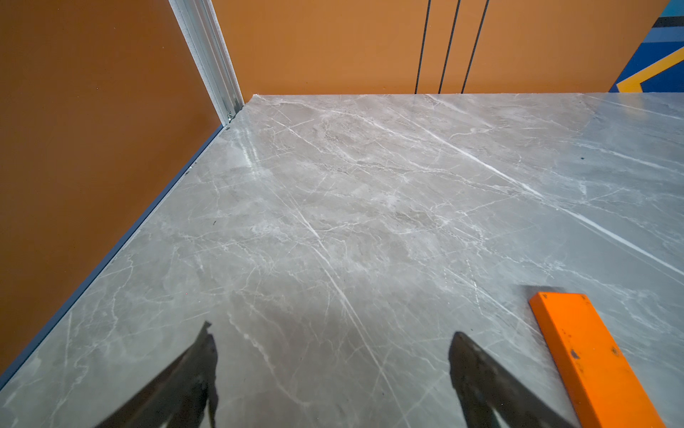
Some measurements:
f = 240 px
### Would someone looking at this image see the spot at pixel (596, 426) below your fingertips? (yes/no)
yes

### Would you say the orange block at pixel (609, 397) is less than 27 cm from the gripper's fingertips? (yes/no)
yes

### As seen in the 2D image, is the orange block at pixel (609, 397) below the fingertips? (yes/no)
yes

